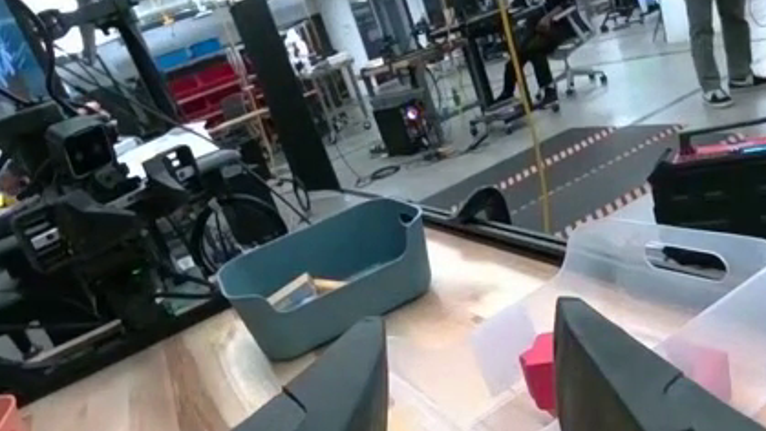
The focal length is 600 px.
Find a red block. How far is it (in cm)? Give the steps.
Pixel: (536, 360)
Opposite edges: (536, 337), (538, 406)
Size in pixels = sqrt((538 - 536)**2 + (406 - 337)**2) = 69 px
Physical size ~ 3.7 cm
Depth = focal length * physical size / size in pixels = 600 * 3.7 / 69 = 32.2 cm
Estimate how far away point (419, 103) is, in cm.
471.2
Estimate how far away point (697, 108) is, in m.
3.581
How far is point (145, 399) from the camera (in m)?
0.556
